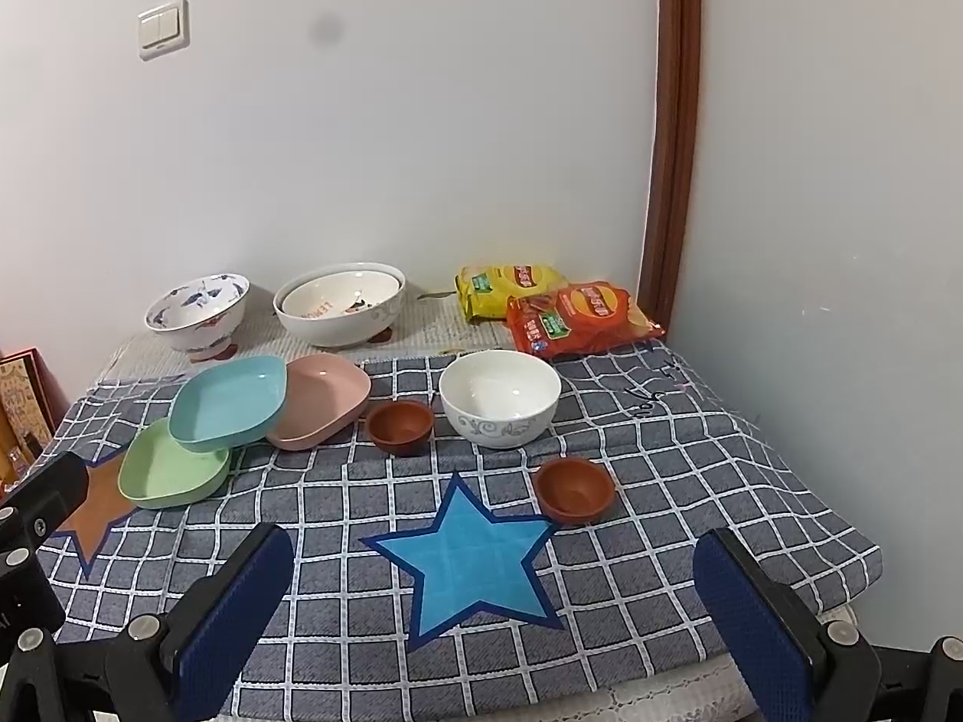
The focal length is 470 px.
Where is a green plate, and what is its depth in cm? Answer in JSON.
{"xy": [159, 475], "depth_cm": 43.0}
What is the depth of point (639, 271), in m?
0.845
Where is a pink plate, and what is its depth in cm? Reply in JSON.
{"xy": [329, 388], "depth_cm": 55.0}
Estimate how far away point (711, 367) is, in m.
0.730
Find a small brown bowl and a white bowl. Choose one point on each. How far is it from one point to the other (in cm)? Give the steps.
Small brown bowl: at (576, 492), depth ≈ 42.3 cm
White bowl: at (499, 395), depth ≈ 51.8 cm
Gap across the image ≈ 11.3 cm
Depth gap = 51.8 − 42.3 = 9.5 cm
Total distance = √(gap across the image² + depth gap²) = √(11.3² + 9.5²) = 14.8 cm
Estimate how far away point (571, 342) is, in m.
0.585
